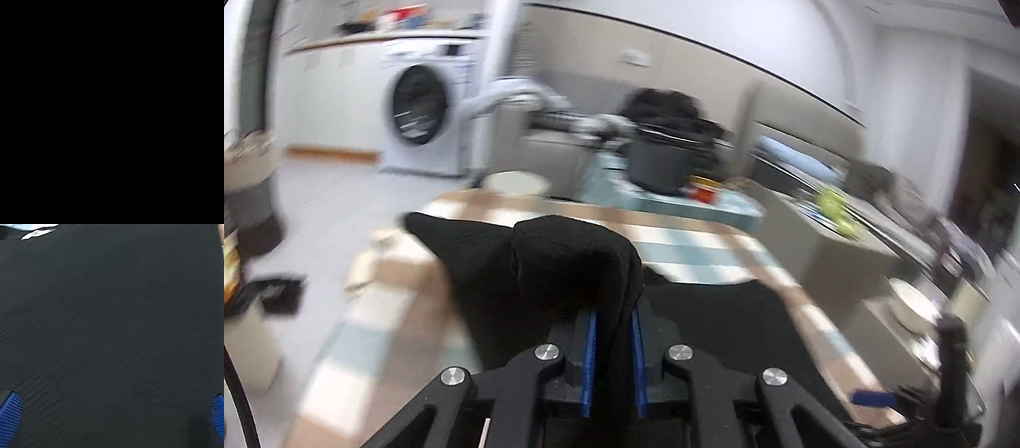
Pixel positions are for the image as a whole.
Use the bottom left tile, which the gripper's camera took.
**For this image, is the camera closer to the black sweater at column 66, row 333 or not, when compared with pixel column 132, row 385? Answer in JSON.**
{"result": false}

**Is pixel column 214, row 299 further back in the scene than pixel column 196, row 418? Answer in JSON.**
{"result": true}

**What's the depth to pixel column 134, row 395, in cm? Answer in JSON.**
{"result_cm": 14.8}

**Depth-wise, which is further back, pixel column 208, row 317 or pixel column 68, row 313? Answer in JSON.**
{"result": "pixel column 68, row 313"}

